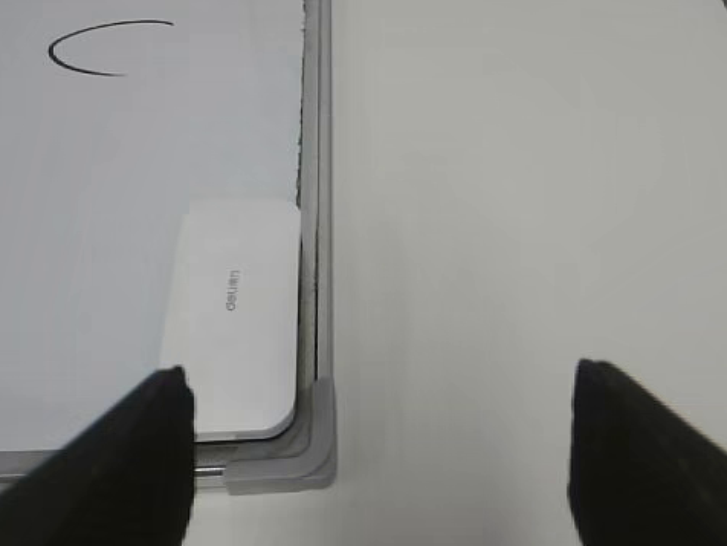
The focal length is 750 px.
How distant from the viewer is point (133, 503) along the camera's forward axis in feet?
0.311

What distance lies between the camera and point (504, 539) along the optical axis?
32.4 centimetres

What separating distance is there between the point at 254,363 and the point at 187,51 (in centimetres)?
26.8

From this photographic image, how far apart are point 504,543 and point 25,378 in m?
0.235

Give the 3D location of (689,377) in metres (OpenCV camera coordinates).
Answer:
(0.161, 0.051, 0.369)

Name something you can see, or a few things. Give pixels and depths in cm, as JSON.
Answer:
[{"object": "board", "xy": [80, 227], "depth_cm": 42.2}]

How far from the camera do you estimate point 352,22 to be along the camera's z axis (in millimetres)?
538

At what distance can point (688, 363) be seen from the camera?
37.3 cm

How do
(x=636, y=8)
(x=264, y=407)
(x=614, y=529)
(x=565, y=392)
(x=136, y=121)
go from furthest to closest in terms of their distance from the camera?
1. (x=636, y=8)
2. (x=136, y=121)
3. (x=565, y=392)
4. (x=264, y=407)
5. (x=614, y=529)

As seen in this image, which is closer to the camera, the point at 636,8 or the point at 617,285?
the point at 617,285

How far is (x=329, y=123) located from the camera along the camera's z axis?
0.470 meters

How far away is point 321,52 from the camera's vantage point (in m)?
0.510

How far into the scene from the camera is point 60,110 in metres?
0.478

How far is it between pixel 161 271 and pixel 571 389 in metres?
0.221

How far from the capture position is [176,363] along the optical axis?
13.27 inches

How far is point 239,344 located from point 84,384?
0.081 m

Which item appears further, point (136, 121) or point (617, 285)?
point (136, 121)

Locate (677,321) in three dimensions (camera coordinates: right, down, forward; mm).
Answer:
(164, 25, 388)
